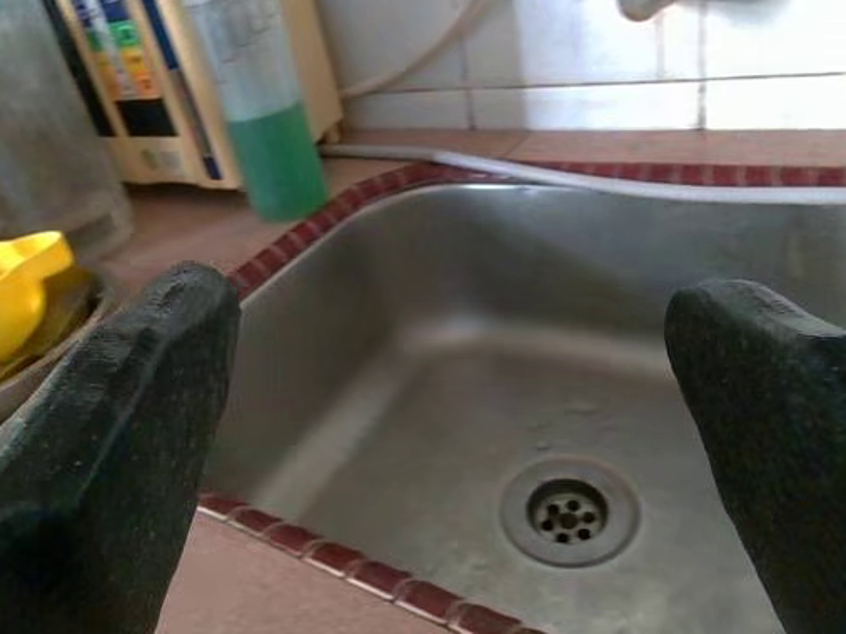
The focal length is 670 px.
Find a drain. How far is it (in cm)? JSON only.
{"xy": [569, 511], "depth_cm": 42.6}
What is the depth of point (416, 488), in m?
0.459
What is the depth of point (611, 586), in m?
0.373
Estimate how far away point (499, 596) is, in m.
0.384
